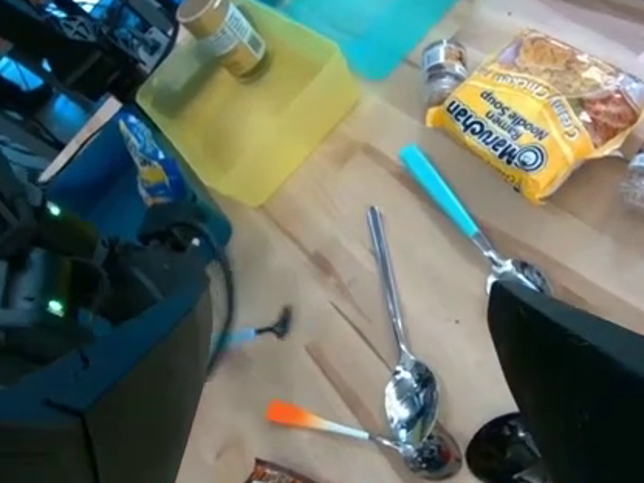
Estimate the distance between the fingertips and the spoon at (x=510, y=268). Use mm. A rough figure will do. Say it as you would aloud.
two hundred eighty-three millimetres
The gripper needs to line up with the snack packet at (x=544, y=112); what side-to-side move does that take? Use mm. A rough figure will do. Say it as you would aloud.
right: one hundred fifty-seven millimetres
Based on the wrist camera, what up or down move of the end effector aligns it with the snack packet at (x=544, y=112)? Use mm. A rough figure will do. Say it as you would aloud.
up: three millimetres
